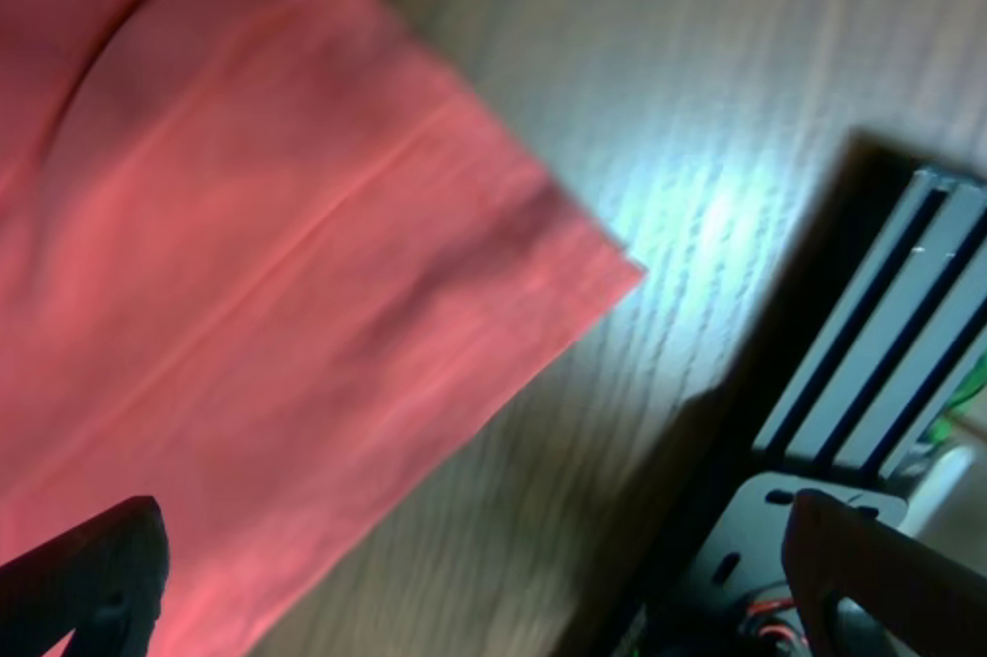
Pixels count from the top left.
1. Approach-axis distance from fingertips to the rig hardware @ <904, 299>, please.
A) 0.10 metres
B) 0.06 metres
A
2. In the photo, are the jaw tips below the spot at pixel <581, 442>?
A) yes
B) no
A
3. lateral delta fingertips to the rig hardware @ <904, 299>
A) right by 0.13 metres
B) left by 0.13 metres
A
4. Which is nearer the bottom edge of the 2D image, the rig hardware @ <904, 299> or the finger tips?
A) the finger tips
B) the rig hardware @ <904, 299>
A
